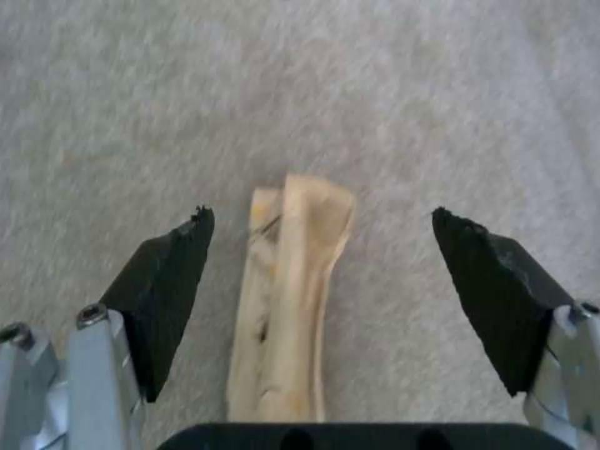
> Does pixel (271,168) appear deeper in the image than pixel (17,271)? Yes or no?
Yes
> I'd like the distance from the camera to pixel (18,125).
~187 millimeters
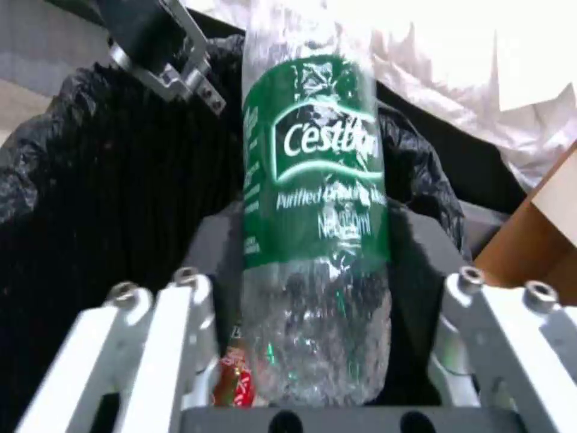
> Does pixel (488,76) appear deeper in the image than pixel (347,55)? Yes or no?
Yes
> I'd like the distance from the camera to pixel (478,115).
~664 millimeters
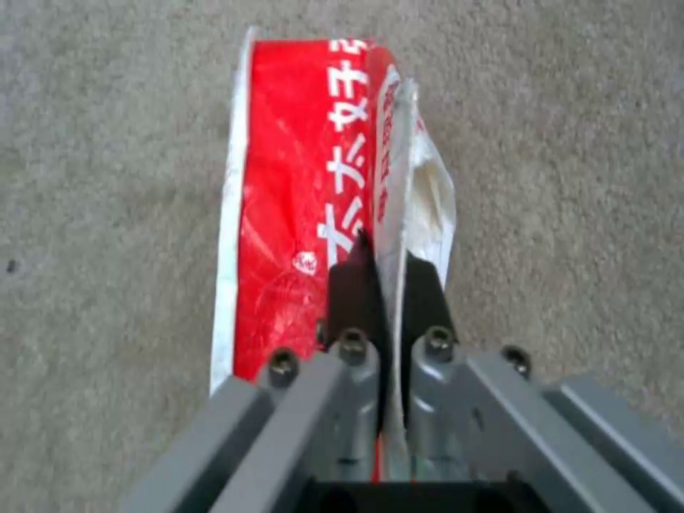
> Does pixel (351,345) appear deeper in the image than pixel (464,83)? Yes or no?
No
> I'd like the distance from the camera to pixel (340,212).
~145 millimeters
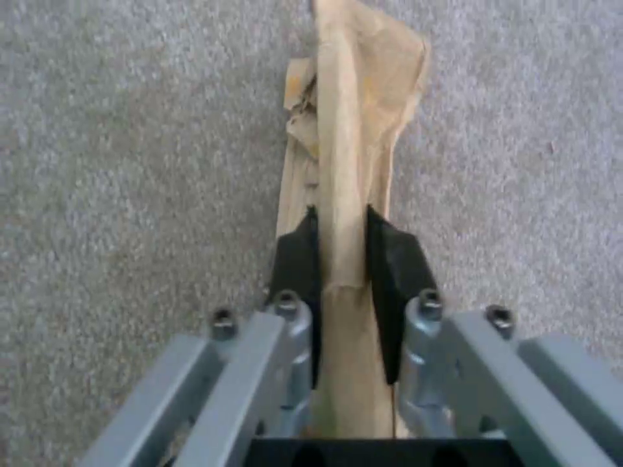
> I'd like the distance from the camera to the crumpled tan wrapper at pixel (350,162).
~128 millimeters
